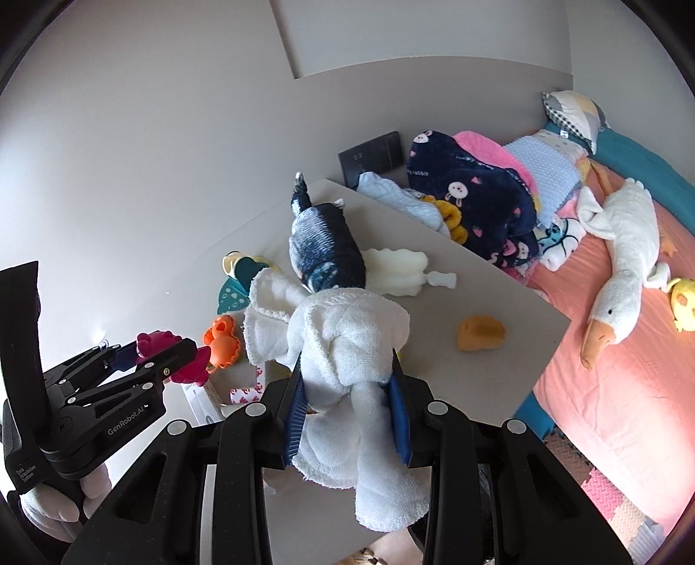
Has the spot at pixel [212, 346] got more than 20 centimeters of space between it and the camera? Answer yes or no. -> yes
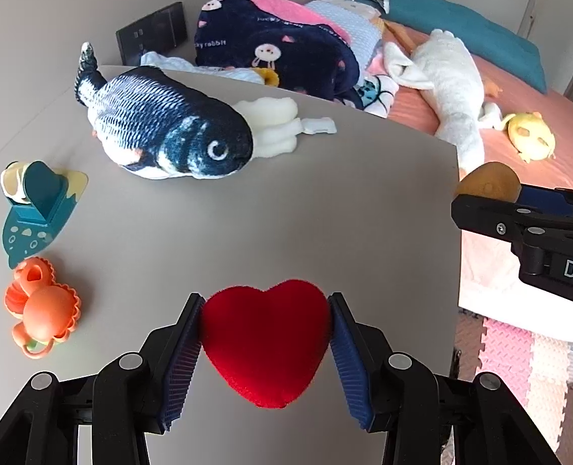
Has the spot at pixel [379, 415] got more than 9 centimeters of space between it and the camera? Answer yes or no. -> no
